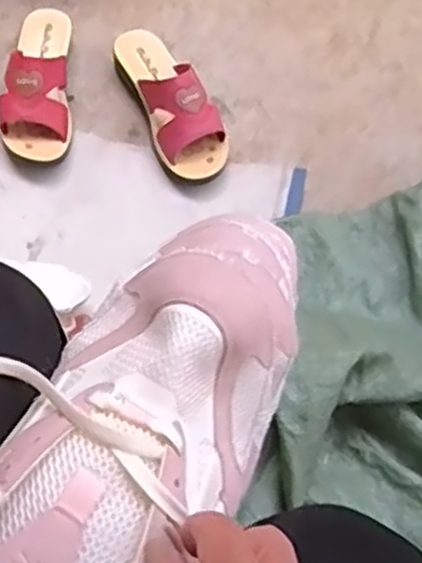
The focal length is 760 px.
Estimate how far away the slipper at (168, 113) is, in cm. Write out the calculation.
Opposite edges: (138, 28), (209, 179)
Actual size parallel to the image plane ~ 20.2 cm
Size in pixels = sqrt((209 - 138)**2 + (179 - 28)**2) = 167 px
Distance from the camera = focal length * actual size / size in pixels = 760 * 20.2 / 167 = 91.9 cm
